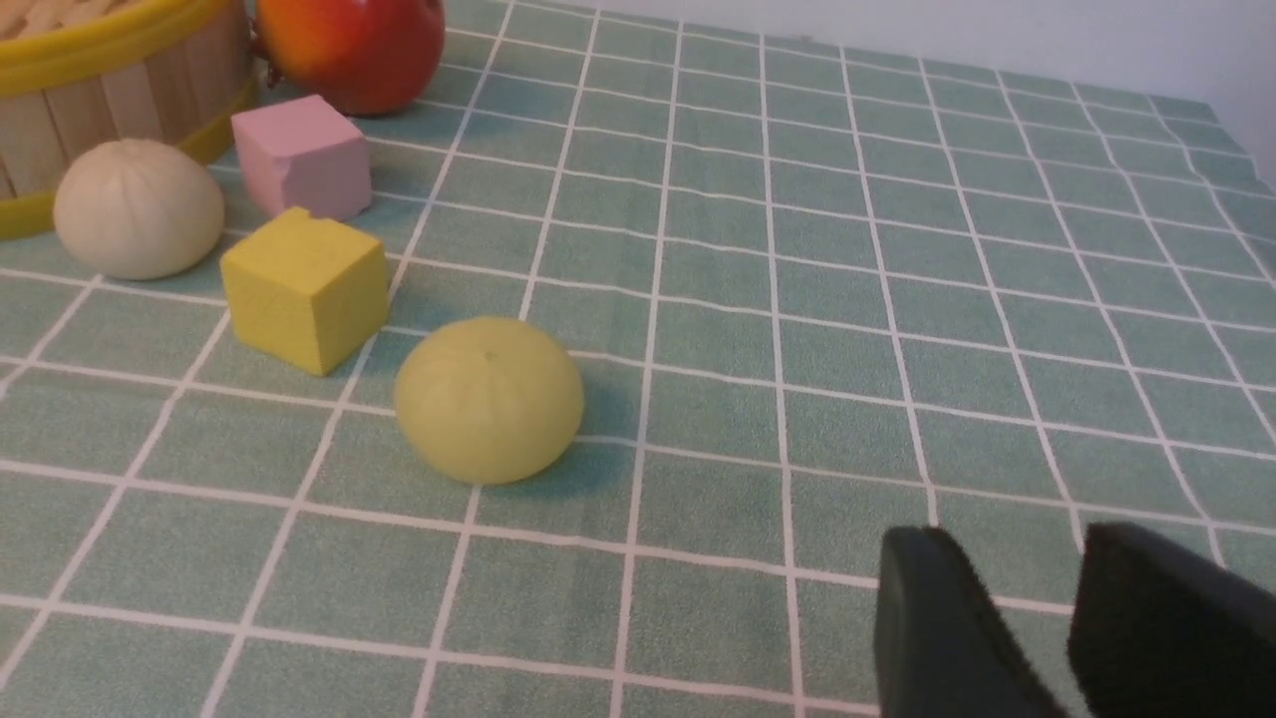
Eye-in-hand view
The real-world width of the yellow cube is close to 5.4 cm.
